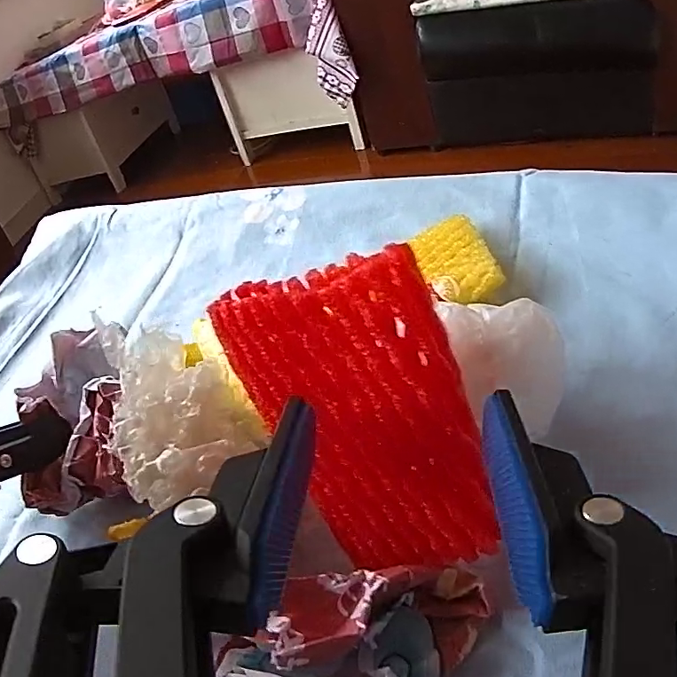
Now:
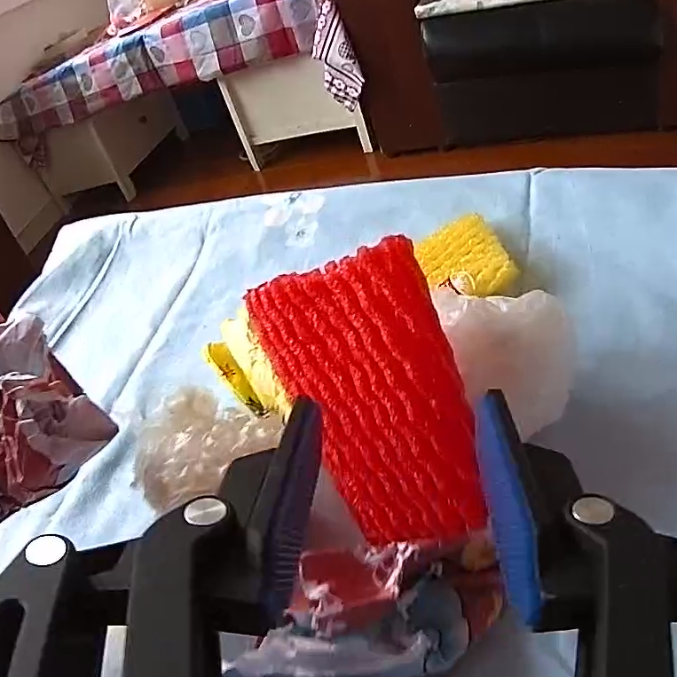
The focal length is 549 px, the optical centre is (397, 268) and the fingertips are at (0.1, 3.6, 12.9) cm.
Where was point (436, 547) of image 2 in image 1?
[408, 578]
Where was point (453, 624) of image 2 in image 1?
[424, 655]
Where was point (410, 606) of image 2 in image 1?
[378, 635]
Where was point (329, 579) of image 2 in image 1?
[293, 610]
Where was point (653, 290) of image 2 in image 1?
[648, 302]
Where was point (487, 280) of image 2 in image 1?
[471, 286]
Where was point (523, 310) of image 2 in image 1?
[509, 320]
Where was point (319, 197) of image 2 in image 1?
[301, 194]
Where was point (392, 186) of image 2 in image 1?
[378, 185]
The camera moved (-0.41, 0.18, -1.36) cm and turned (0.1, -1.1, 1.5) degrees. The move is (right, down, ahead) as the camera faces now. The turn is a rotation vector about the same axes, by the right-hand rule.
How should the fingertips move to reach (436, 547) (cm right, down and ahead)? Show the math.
In image 1: (408, 578)
Lens distortion: too large to triangulate
Estimated depth ≈ 14.7 cm
Right of the camera ≈ 1.1 cm
Down from the camera ≈ 8.3 cm
From the fingertips = (right, down, depth) - fingertips = (1.1, 8.3, 14.7) - (0.1, 3.6, 12.9) = (1.0, 4.7, 1.8) cm
Would the fingertips close on that exact spot? no
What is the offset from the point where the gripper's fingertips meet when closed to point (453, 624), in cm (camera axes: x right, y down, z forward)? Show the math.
In image 1: (424, 655)
Lens distortion: too large to triangulate
Estimated depth ≈ 13.9 cm
Right of the camera ≈ 1.7 cm
Down from the camera ≈ 10.7 cm
From the fingertips = (right, down, depth) - fingertips = (1.7, 10.7, 13.9) - (0.1, 3.6, 12.9) = (1.6, 7.1, 1.0) cm
Would the fingertips close on that exact spot? no
